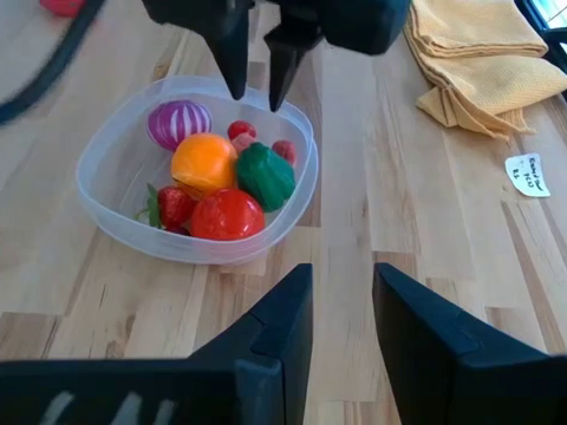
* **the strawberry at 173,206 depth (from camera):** 302 mm.
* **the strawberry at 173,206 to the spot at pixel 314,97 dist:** 215 mm.
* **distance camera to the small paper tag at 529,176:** 383 mm.
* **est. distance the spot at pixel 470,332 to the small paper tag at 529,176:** 396 mm.
